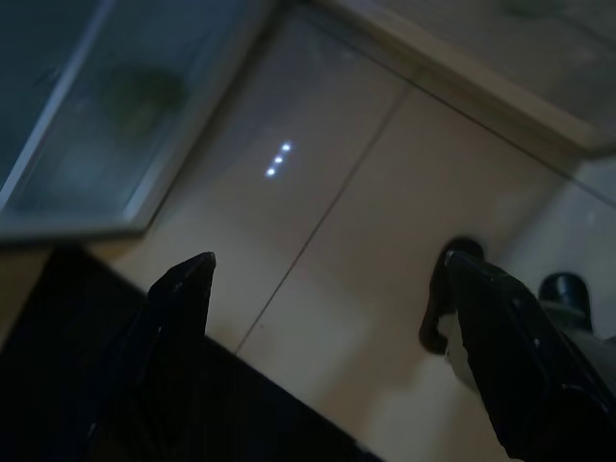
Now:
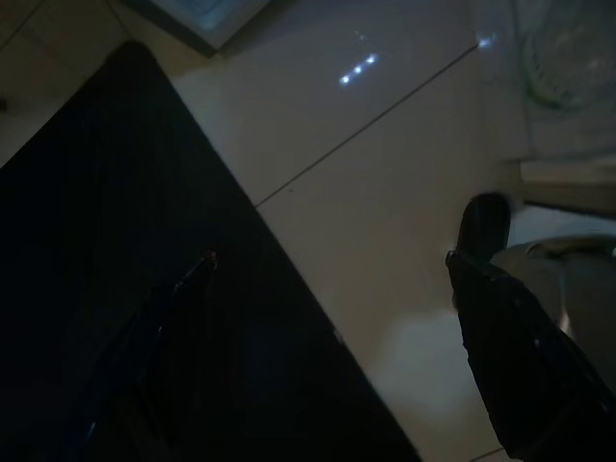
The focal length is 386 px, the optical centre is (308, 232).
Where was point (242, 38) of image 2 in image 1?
[165, 209]
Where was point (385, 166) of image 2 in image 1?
[334, 272]
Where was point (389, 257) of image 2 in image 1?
[371, 351]
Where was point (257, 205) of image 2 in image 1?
[236, 351]
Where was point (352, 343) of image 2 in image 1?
[372, 443]
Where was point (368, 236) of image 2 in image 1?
[345, 339]
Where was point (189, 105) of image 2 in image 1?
[138, 282]
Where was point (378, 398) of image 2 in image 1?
out of view
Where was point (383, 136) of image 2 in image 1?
[322, 247]
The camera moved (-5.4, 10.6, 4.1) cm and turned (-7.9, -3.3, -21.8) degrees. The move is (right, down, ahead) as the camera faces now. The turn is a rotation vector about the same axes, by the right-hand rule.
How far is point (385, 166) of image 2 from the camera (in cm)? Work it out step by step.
Same point in image 1: (334, 272)
Lens distortion: small
Without the rotation = (334, 272) rotated by (7.9, 3.3, 21.8) degrees = (349, 231)
Disparity in y = 231 - 166 = 65 px
Pixels from centre = 231 - 232 = -1 px
Depth = (focal length * move down - pixels from centre * move ahead) / disparity = (386 * 10.6 - (-1) * 4.1) / 65 = (4091.6 - (-4.1)) / 65 = 4095.7 / 65 = 63.0 cm
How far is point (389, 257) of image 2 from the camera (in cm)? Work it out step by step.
Same point in image 1: (371, 351)
Lens distortion: small
Without the rotation = (371, 351) rotated by (7.9, 3.3, 21.8) degrees = (353, 315)
Disparity in y = 315 - 257 = 58 px
Pixels from centre = 315 - 232 = 83 px
Depth = (focal length * move down - pixels from centre * move ahead) / disparity = (386 * 10.6 - 83 * 4.1) / 58 = (4091.6 - 340.3) / 58 = 3751.3 / 58 = 64.7 cm
